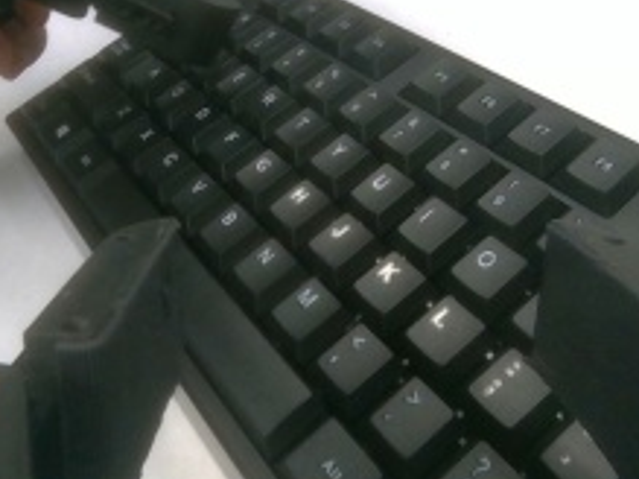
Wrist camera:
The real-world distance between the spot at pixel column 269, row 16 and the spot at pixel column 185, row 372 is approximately 0.15 metres.
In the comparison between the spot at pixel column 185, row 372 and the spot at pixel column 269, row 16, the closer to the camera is the spot at pixel column 185, row 372.
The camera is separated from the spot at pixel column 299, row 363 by 0.15 metres.
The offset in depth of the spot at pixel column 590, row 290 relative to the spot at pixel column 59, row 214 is -0.15 metres.
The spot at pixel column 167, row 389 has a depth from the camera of 0.09 metres.
